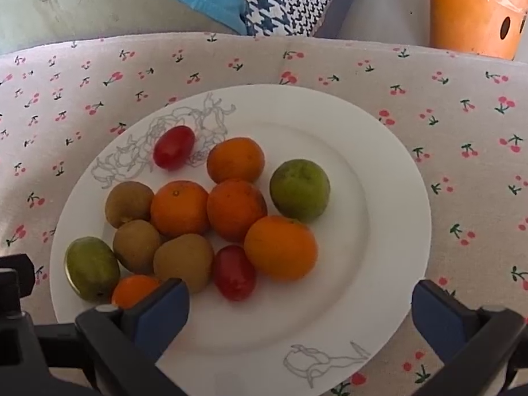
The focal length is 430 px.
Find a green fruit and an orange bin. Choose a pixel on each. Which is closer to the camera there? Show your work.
Green fruit: pixel (300, 186), depth: about 20.1 cm
Orange bin: pixel (476, 15), depth: about 60.6 cm
Comparison: 20.1 < 60.6
Answer: green fruit
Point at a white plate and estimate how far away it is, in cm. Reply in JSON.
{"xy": [284, 344], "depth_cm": 17.7}
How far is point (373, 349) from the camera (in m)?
0.164
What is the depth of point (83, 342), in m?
0.077
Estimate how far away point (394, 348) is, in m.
0.181
